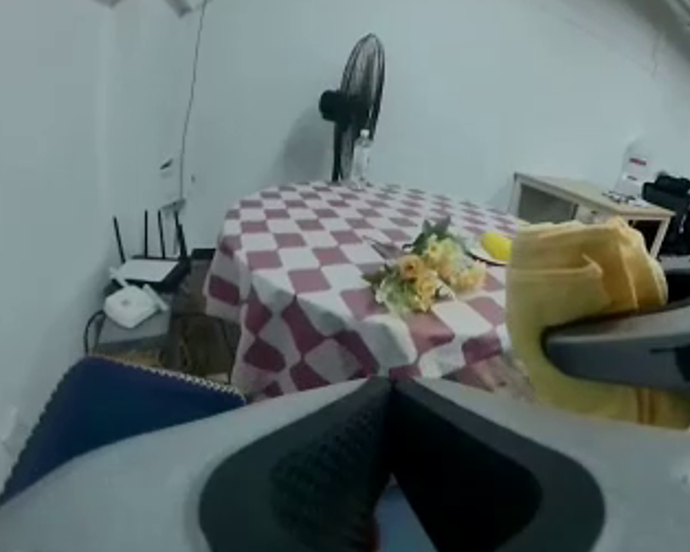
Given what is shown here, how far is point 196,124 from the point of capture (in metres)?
1.701

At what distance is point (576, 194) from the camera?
1925 millimetres

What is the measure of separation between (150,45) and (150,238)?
839 millimetres

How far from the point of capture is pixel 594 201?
180.0cm

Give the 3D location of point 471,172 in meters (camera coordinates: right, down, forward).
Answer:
(0.951, -0.769, 2.289)

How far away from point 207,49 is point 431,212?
5.061 ft

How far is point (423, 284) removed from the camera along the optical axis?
0.528 m

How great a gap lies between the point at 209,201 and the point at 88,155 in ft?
3.361

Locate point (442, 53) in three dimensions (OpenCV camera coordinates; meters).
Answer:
(0.624, -1.458, 1.806)

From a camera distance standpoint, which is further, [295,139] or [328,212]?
[295,139]

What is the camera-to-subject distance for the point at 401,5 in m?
1.604

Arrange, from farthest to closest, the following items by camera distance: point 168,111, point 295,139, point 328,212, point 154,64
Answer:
point 295,139 > point 168,111 > point 154,64 > point 328,212

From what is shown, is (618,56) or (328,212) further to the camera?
(618,56)

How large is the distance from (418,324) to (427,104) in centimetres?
193.8

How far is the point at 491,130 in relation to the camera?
215.1cm

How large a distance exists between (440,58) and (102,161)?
1995mm

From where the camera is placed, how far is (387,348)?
0.505 meters

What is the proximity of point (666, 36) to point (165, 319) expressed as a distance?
5.028 meters

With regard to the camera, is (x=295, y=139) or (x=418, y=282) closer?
(x=418, y=282)

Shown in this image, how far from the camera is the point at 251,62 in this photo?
5.296 ft

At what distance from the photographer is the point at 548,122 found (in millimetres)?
2225

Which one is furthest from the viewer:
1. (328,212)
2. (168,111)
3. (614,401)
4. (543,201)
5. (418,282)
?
(543,201)

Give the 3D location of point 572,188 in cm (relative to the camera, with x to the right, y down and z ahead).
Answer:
(174.3, -63.0, 211.9)
